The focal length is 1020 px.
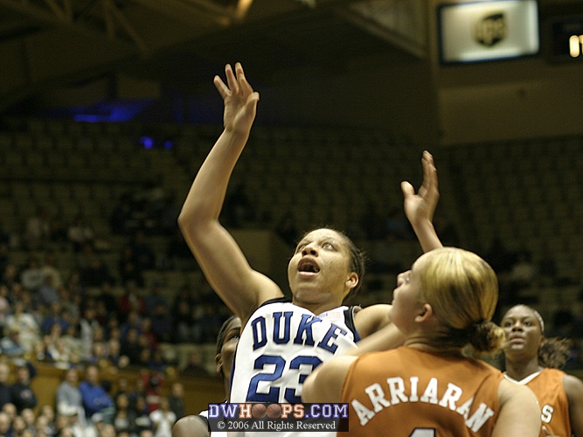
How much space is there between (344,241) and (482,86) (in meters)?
19.3

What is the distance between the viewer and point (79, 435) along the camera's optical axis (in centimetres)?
1105

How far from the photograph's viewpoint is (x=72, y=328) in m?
13.1

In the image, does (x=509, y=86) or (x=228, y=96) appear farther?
(x=509, y=86)

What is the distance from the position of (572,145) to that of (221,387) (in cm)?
1091

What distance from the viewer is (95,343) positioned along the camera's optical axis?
42.6ft

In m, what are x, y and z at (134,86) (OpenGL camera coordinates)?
(-3.50, 2.93, -22.71)

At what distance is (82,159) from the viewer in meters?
19.6

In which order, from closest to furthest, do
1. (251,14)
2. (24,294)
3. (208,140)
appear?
(24,294) < (251,14) < (208,140)

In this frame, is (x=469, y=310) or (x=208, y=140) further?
(x=208, y=140)

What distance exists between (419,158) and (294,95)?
3.52 metres

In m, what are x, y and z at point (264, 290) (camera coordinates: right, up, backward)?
(-0.09, -0.24, -3.36)

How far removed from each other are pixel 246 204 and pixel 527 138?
6.76 meters

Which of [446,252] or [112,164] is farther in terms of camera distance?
[112,164]

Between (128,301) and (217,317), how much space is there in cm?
139

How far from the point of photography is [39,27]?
65.3 ft

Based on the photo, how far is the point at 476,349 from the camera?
2504 mm

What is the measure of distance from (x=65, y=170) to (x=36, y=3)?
318 cm

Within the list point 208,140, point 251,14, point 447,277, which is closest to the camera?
point 447,277

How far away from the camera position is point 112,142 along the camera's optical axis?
20285 mm

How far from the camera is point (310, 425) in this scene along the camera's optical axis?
2.71 meters

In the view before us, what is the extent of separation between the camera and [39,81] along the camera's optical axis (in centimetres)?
2000

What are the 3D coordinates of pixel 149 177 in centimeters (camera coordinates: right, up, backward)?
(-272, 78, -1956)
